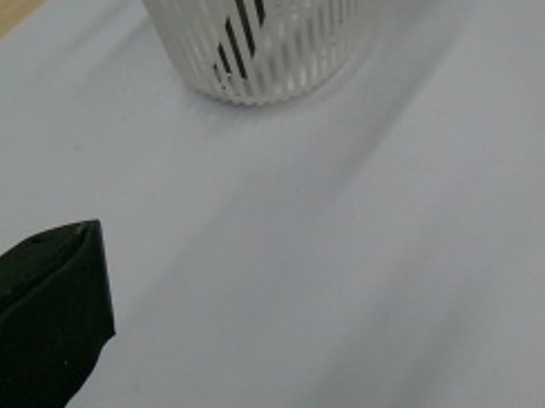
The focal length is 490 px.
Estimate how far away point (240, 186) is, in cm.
24.7
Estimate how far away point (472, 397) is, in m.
0.196
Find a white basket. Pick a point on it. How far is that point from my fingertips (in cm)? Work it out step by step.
Where the fingertips would meet: at (356, 245), depth ≈ 11.2 cm
White basket: at (262, 27), depth ≈ 21.3 cm
Ahead = object depth − fingertip depth = 21.3 − 11.2 = 10.1 cm
Right of the fingertips ≈ -3.2 cm
Down from the fingertips ≈ -9.4 cm
Total distance = √(ahead² + right² + down²) = √(10.1² + (-3.2)² + (-9.4)²) = 14.2 cm
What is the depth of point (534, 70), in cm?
26.4
